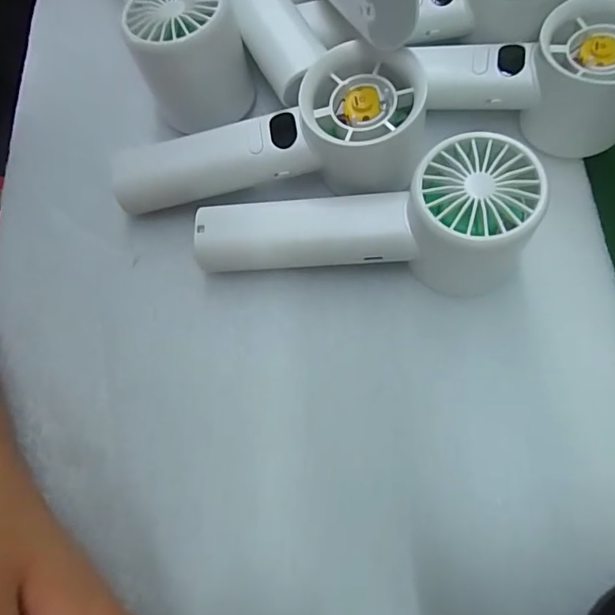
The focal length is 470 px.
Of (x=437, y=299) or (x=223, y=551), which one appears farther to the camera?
(x=437, y=299)

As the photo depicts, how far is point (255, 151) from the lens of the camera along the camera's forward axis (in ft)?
0.743

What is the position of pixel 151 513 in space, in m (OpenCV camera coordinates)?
(-0.071, 0.093, 0.211)

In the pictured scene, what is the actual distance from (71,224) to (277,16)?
0.155 metres

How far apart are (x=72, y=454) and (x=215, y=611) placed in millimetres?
97

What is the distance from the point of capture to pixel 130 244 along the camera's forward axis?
249mm

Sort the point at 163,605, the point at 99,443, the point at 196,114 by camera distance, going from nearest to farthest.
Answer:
the point at 163,605
the point at 99,443
the point at 196,114

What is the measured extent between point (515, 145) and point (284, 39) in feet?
0.413

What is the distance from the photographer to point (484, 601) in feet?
0.615

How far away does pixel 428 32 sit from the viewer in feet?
0.853

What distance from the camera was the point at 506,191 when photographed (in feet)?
0.626

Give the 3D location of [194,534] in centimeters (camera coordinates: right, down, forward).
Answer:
(-5.1, 10.2, 20.8)

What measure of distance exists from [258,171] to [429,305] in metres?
0.108

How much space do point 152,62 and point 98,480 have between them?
0.671 ft

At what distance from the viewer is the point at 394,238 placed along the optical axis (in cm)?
21.7

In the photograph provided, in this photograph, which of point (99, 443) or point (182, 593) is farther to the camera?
point (99, 443)

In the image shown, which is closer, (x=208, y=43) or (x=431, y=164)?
(x=431, y=164)

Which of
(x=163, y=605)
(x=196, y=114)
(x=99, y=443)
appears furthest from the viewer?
(x=196, y=114)

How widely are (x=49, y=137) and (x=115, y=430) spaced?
0.188 meters

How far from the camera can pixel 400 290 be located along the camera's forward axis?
0.230 m

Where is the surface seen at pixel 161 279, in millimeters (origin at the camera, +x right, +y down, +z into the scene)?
(-75, -14, 241)

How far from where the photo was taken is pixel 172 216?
0.249 meters

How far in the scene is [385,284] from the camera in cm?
23.0
